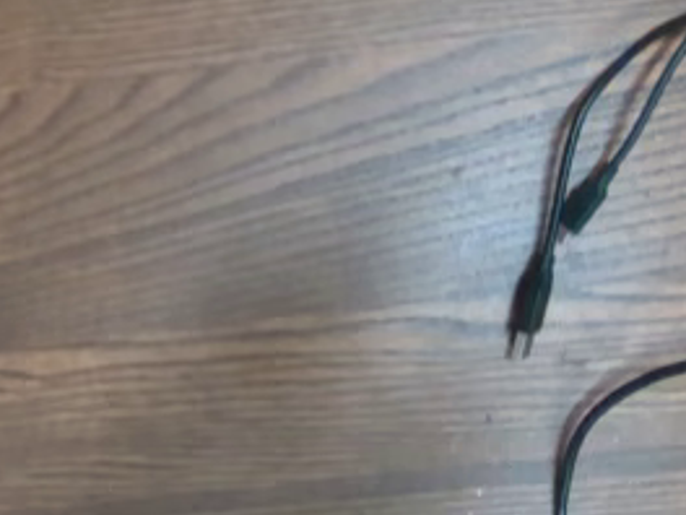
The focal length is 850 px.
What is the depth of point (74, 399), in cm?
38.5
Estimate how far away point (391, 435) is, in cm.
37.8
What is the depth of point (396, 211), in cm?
38.9
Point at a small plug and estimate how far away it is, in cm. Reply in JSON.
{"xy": [585, 198], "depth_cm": 38.4}
